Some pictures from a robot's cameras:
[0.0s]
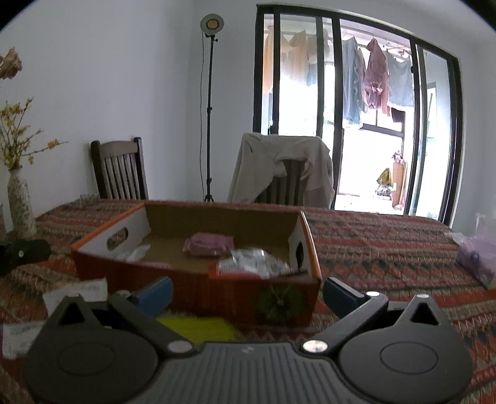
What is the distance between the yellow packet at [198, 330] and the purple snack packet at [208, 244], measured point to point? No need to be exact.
20 centimetres.
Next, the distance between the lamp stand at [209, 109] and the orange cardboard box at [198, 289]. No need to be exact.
166 centimetres.
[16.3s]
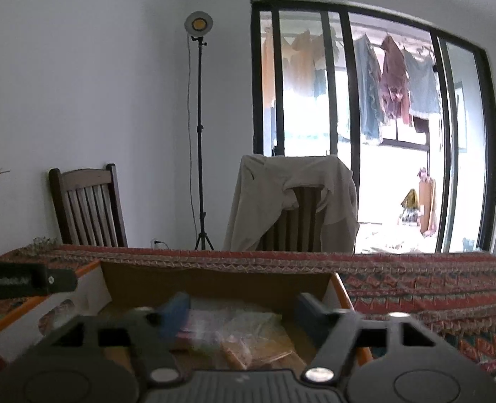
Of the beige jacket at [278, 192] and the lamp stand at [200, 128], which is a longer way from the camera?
The lamp stand.
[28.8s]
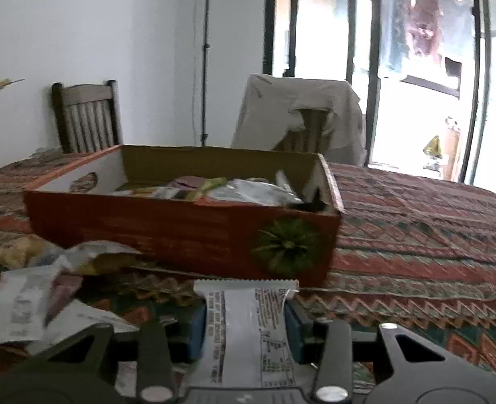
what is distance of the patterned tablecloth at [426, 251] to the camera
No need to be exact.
31 centimetres.
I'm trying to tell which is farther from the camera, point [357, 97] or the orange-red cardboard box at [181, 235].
Point [357, 97].
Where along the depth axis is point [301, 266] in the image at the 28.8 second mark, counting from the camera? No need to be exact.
24 centimetres.
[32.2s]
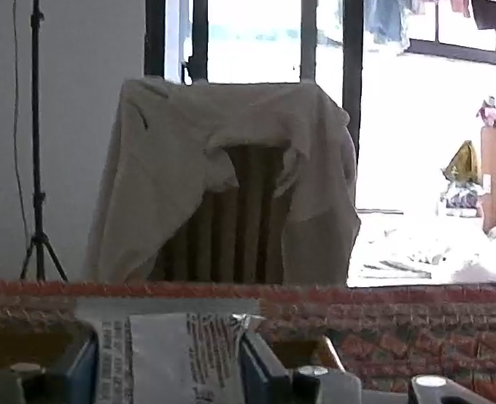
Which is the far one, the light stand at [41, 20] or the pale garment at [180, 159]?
The light stand.
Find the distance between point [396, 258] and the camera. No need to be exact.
320 centimetres.
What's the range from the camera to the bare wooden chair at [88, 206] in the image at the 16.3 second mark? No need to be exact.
90 centimetres.
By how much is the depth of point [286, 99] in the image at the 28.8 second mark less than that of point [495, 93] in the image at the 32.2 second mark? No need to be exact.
253 centimetres.
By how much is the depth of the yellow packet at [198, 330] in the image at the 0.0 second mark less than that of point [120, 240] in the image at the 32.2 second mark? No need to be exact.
90 centimetres.
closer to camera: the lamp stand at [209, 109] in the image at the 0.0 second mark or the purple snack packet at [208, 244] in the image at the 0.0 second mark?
The purple snack packet.
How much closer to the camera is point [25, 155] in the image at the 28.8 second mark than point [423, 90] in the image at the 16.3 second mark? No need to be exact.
158 centimetres.
